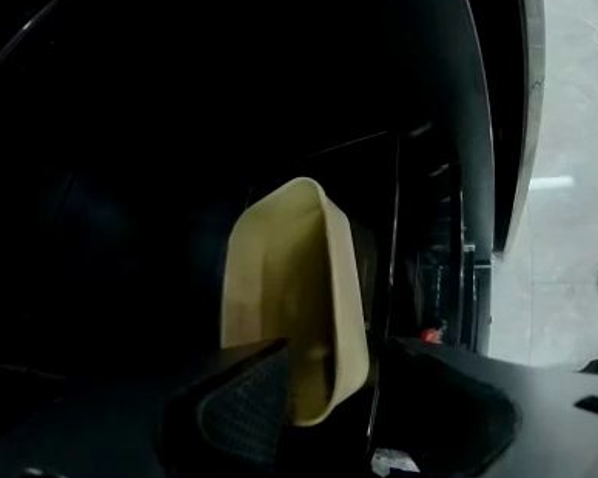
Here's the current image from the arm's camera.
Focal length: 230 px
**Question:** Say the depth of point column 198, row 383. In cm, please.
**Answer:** 5.8 cm

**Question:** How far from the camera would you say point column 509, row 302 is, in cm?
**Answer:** 52.3 cm

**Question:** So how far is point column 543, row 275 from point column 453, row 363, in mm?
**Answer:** 803 mm

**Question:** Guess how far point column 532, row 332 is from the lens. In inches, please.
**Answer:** 17.9 in

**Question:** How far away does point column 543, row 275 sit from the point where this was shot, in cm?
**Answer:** 47.0 cm

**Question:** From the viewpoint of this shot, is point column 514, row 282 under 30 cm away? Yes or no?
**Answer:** no

